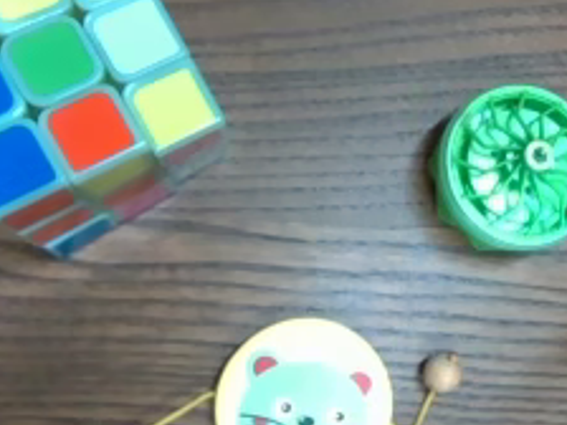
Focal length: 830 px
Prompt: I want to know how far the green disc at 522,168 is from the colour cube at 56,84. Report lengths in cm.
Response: ~12.9 cm

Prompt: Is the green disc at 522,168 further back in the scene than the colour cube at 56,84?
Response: Yes

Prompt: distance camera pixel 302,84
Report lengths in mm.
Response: ~268 mm

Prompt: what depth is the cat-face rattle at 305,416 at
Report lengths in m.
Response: ~0.240 m

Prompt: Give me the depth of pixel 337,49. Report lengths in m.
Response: ~0.270 m

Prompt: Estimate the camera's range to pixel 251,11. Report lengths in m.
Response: ~0.271 m

